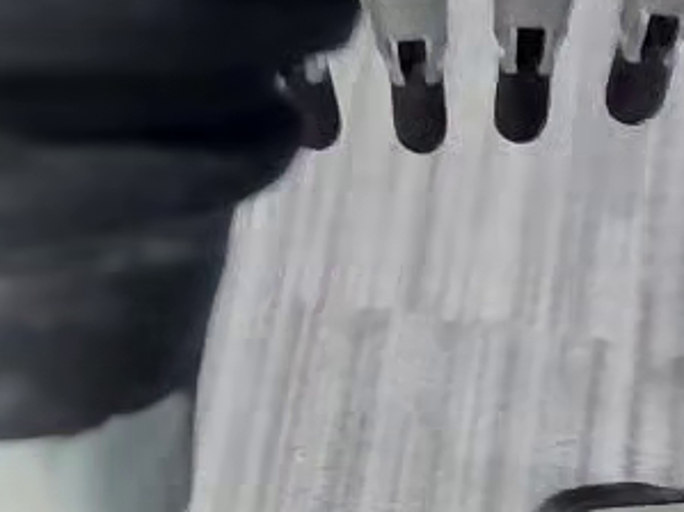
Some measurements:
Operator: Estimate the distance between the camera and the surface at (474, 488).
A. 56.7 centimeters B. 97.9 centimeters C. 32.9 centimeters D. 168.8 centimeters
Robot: A
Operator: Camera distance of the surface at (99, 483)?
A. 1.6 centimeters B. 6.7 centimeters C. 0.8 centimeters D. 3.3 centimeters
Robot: B
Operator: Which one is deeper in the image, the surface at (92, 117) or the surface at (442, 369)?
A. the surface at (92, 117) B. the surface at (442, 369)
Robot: B
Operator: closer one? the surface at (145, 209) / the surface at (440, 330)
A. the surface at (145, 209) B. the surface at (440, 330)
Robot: A
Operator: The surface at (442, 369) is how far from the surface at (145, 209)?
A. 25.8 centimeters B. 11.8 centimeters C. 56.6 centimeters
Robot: C
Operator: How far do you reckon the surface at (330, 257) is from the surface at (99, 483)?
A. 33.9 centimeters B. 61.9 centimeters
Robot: B
